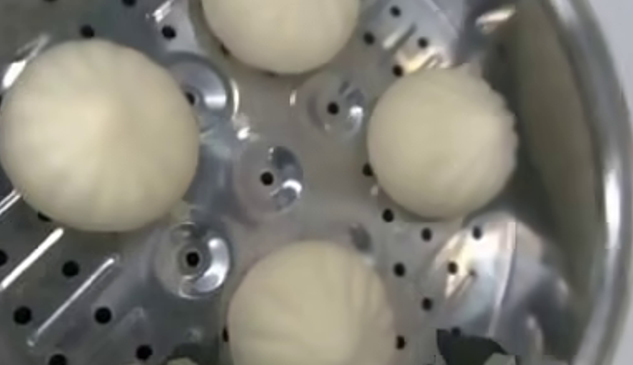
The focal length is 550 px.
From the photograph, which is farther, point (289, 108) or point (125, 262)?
point (289, 108)

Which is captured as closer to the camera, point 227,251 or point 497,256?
point 227,251

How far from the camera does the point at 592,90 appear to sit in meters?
0.247

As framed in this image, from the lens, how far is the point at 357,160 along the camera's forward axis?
271mm

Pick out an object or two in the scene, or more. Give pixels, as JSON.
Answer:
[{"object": "bun", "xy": [328, 349]}]

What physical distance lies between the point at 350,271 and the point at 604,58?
146 millimetres

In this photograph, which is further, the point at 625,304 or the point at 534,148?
the point at 534,148

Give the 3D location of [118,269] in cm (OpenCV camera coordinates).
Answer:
(-8.4, 3.7, 22.7)

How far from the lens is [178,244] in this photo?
237 mm

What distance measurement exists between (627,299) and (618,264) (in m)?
0.015

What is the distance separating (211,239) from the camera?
242mm

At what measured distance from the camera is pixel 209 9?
25.2 cm

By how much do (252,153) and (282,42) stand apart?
0.052 m

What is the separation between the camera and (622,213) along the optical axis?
9.14 inches

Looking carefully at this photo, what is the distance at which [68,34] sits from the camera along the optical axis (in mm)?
240

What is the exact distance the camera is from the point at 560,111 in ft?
0.844

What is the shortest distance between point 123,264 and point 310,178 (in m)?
0.093

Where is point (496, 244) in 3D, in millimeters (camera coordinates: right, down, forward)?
(91, 32, 276)
